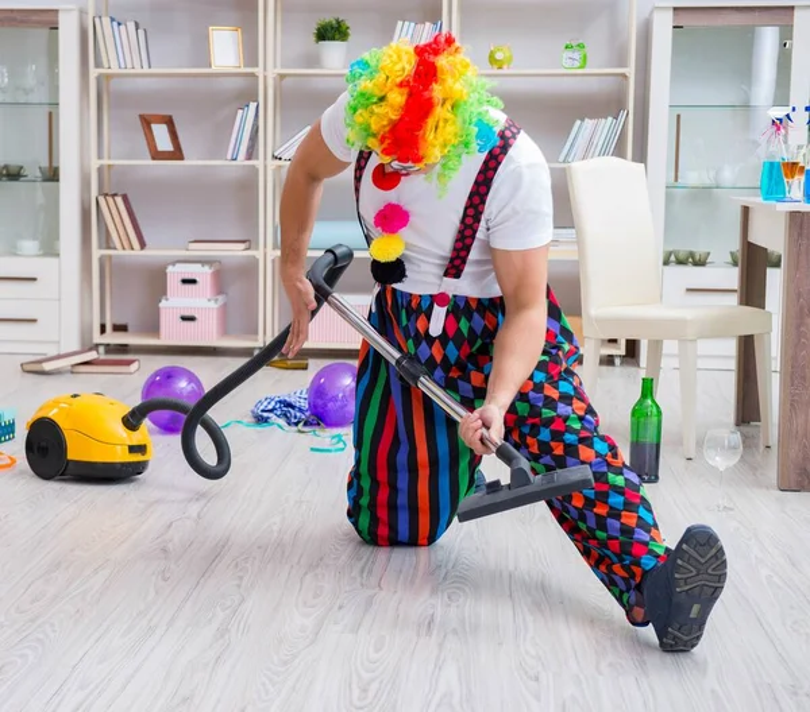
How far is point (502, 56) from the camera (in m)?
5.016
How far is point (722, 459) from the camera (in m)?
2.812
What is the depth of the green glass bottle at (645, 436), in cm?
315.0
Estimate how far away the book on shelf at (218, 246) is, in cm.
519.1
